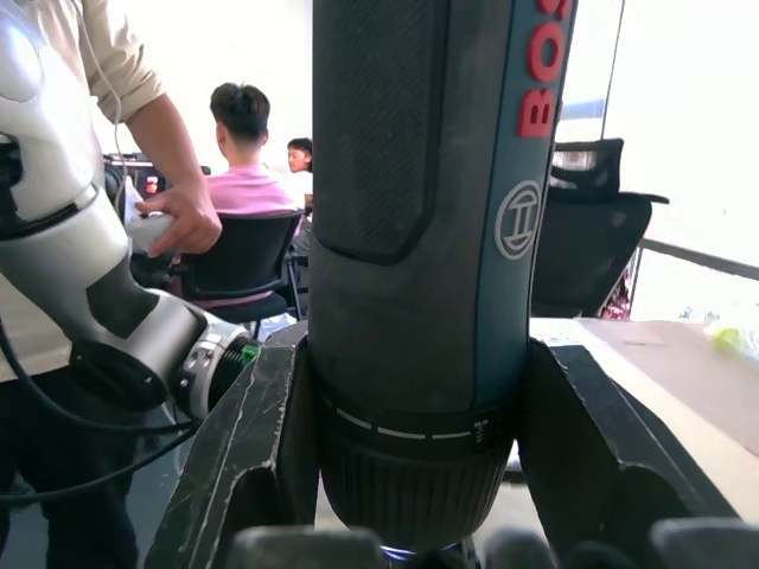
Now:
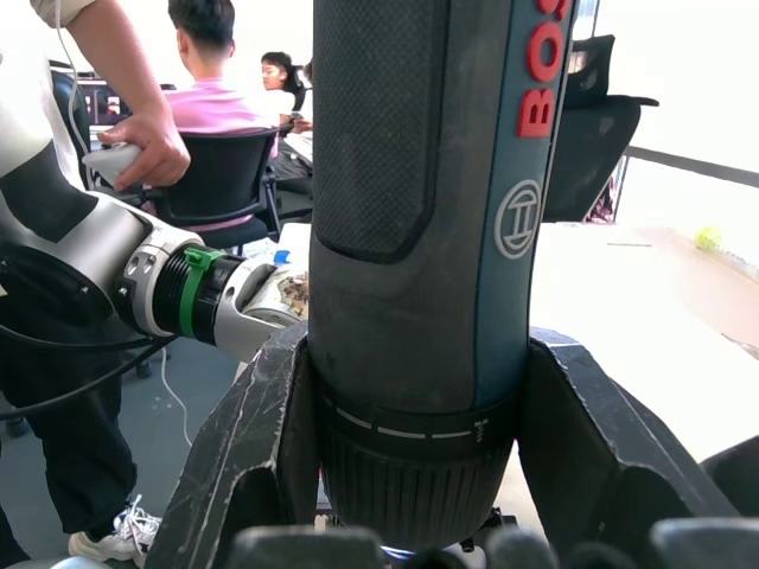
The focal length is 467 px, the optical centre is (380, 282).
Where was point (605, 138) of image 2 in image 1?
[618, 230]
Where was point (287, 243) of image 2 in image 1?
hidden
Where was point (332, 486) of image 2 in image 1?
on the gripper
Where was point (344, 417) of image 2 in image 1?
on the gripper
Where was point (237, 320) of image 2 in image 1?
hidden
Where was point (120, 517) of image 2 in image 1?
out of view
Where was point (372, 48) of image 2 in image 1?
on the gripper
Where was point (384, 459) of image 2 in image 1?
on the gripper
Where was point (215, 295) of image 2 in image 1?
hidden
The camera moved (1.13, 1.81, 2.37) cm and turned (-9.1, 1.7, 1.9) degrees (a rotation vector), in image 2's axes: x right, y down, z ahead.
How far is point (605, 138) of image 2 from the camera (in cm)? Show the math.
Match in image 1: (618, 230)
Lens distortion: small
Corrected for the turn = (618, 230) rotated by (9.1, -1.7, -1.9) degrees = (605, 146)
Parallax in y = 146 − 138 = 8 px, too small to triangulate
Estimated depth ≈ 104.9 cm
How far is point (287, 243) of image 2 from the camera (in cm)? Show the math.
Match in image 1: hidden, so can't triangulate
Estimated depth ≈ 59.5 cm
